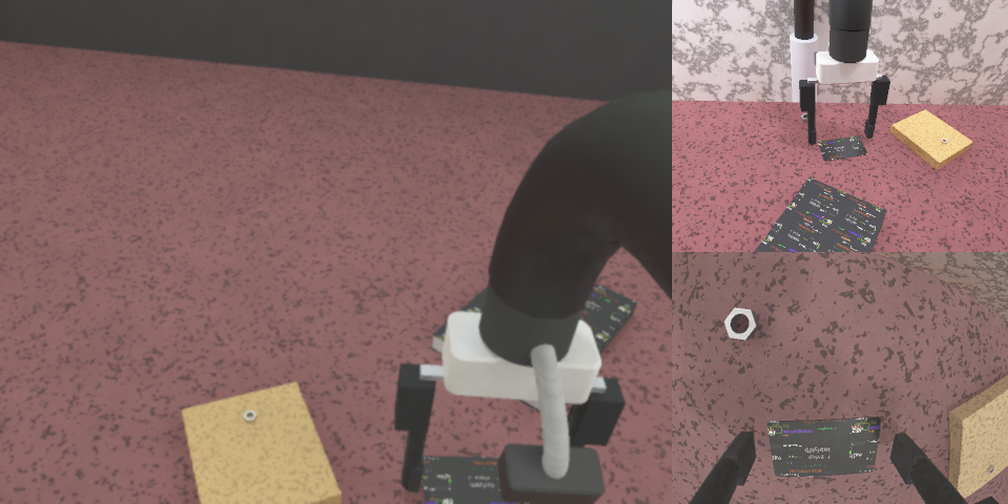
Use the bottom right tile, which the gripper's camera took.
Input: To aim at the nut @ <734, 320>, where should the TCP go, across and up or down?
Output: 2.4 in left, then 3.4 in up
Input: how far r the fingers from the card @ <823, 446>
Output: 0.7 in
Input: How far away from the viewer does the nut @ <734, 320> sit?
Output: 4.5 in
